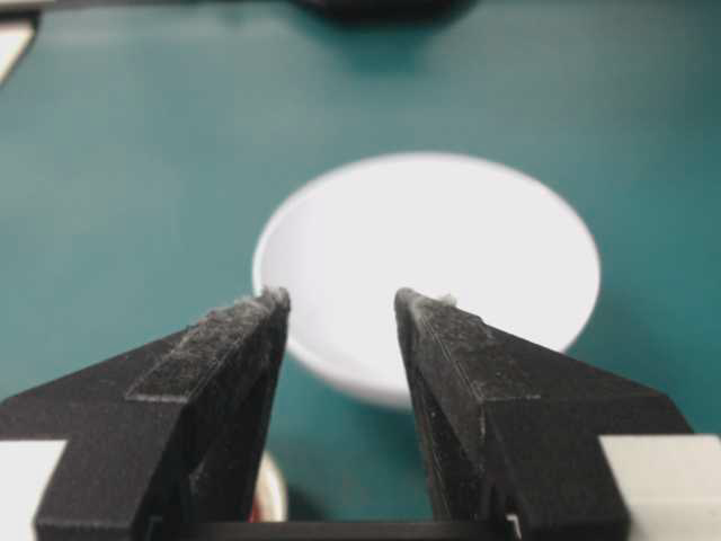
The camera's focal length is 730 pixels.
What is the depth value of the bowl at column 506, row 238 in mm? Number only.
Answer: 384
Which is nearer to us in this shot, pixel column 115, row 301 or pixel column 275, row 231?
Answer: pixel column 275, row 231
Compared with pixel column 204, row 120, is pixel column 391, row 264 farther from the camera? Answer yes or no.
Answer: no
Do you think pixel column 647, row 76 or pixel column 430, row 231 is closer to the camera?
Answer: pixel column 430, row 231
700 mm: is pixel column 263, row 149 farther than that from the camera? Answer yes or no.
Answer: no
